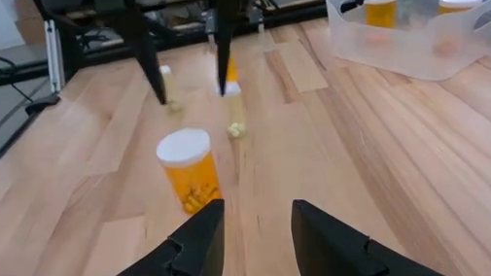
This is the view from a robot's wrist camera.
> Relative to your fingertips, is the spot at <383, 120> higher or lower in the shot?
higher
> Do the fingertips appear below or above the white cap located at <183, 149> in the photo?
below
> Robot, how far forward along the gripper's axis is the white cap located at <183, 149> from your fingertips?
14.2 cm
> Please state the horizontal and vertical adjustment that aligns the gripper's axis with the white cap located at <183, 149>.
left by 5.1 cm / down by 2.7 cm
